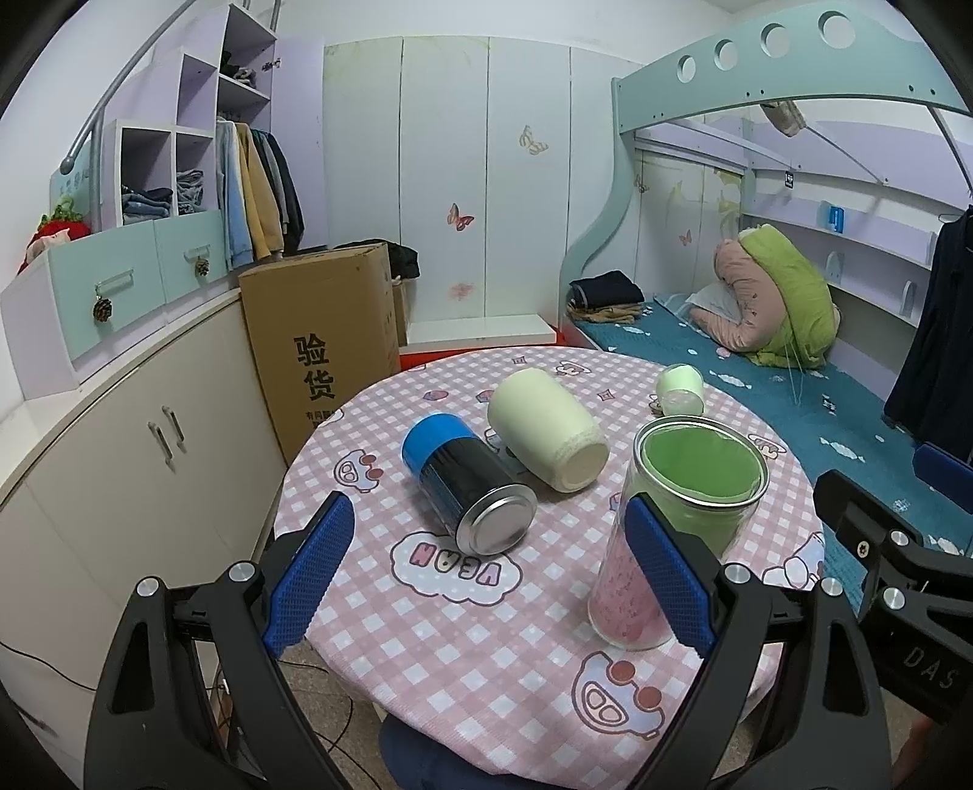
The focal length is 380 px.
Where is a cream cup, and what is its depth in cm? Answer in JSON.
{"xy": [548, 438], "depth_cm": 29.5}
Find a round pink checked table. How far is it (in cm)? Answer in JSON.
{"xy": [463, 620], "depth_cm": 21.2}
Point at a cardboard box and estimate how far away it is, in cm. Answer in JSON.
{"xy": [323, 341], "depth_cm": 105.7}
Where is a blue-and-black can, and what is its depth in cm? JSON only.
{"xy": [466, 484], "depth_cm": 24.6}
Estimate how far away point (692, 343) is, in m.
1.415
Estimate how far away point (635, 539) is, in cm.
9.9
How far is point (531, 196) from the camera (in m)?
1.576
